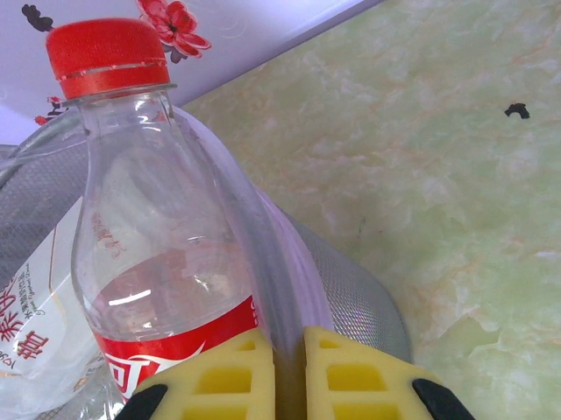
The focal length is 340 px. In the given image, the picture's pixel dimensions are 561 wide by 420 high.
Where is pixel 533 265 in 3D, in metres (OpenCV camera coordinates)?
(0.214, 0.047, 0.289)

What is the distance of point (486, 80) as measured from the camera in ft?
1.163

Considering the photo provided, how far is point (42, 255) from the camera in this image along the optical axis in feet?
0.528

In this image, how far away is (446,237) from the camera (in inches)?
12.96

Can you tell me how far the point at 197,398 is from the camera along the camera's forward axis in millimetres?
60

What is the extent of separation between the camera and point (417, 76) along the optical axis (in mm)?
396

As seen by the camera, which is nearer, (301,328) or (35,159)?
(301,328)

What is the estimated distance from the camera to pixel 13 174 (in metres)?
0.200

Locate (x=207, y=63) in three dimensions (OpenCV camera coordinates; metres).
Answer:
(-0.123, -0.239, 0.551)

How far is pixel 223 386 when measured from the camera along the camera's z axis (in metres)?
0.072

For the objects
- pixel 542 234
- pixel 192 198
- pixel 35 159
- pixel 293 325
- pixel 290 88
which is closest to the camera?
pixel 293 325

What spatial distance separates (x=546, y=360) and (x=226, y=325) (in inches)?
11.48

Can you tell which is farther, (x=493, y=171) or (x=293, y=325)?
(x=493, y=171)

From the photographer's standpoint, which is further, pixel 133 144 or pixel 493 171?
pixel 493 171

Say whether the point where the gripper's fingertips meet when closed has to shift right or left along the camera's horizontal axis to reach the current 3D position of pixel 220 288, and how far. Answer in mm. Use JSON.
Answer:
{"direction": "left", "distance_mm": 20}

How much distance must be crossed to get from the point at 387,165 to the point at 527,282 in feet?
0.566

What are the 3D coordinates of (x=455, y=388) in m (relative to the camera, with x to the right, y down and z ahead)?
(0.148, 0.153, 0.290)

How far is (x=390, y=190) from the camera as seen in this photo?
37.1 centimetres

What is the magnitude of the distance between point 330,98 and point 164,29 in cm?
26.4

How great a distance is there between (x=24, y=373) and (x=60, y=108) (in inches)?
23.67

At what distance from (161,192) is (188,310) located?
0.035m

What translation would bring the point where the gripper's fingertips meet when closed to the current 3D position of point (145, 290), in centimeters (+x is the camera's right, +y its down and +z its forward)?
(-4.1, -1.4, 0.5)

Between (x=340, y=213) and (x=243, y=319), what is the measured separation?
0.301m

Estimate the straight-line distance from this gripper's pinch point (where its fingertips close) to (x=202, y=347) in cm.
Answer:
2.6

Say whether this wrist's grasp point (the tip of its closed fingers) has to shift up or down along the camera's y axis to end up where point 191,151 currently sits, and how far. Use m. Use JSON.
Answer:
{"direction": "up", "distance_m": 0.055}

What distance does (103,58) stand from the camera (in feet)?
0.282

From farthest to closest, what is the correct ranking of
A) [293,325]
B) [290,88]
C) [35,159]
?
[290,88] → [35,159] → [293,325]
